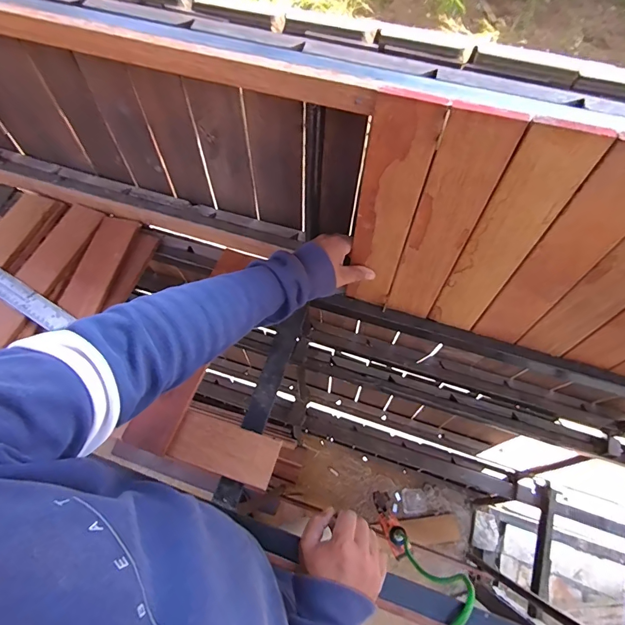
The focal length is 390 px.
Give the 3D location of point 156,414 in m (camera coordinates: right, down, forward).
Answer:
(-0.218, 0.143, 0.542)

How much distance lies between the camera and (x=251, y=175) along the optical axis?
1.894 ft

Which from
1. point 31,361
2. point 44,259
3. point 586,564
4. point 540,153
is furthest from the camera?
point 586,564

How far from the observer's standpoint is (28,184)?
0.707 metres

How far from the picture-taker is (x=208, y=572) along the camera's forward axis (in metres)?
0.308

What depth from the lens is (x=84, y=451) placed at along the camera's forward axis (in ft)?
1.049

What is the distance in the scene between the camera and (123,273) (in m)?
0.648

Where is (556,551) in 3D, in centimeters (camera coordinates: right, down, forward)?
(78.2, 76.7, 124.3)

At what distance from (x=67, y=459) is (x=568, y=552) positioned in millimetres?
1518

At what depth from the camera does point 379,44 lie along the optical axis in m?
0.381

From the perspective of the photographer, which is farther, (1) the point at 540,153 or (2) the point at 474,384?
(2) the point at 474,384

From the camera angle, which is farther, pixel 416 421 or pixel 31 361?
pixel 416 421

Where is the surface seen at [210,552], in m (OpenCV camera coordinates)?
(-0.088, 0.207, 0.335)

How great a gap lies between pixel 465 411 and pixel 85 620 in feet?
2.422

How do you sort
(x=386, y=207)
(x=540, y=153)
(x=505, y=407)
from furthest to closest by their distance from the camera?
1. (x=505, y=407)
2. (x=386, y=207)
3. (x=540, y=153)

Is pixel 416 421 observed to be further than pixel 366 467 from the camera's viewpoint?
No

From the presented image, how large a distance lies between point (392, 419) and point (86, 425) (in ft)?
2.925

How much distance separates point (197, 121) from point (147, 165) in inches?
6.02

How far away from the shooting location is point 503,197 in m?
0.392

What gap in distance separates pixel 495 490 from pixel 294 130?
3.432 ft

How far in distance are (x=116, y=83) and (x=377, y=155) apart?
36.3 cm

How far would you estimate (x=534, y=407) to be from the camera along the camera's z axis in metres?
0.768

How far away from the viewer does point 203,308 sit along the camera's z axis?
1.331 ft
